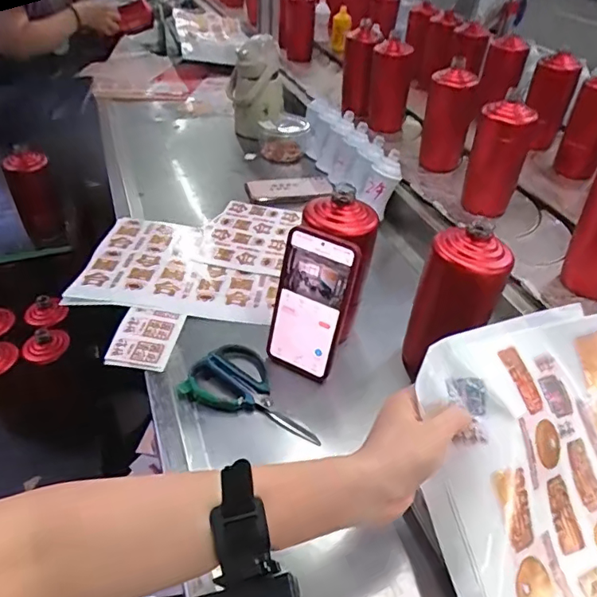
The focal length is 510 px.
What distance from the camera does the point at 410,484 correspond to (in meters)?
0.368

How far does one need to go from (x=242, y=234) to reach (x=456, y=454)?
525 millimetres

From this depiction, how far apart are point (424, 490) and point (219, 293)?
0.392 meters

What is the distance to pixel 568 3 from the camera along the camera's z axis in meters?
1.377

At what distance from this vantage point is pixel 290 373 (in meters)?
0.599

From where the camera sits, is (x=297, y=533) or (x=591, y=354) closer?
(x=297, y=533)

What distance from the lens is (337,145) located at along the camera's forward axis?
1.055 metres

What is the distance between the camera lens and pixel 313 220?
0.554 metres

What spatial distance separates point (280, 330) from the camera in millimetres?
593

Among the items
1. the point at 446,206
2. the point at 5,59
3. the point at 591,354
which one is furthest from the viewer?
the point at 5,59

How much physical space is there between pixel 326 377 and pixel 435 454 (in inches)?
8.58

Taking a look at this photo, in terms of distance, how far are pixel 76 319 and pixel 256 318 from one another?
45.6 cm

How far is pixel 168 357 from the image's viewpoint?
23.46 inches

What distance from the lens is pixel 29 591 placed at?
285 millimetres

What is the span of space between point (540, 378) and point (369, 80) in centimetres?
88.8

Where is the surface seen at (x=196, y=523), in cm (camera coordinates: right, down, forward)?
(-6.6, 14.6, 32.9)

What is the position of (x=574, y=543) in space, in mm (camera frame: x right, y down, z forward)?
(234, 208, 430)

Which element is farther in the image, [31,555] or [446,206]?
[446,206]

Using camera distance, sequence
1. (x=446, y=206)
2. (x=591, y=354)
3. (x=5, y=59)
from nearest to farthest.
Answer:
1. (x=591, y=354)
2. (x=446, y=206)
3. (x=5, y=59)

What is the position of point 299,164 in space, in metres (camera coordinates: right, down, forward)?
(0.003, -0.296, 1.117)

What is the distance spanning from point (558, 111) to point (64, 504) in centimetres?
115.3

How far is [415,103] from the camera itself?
1460 mm
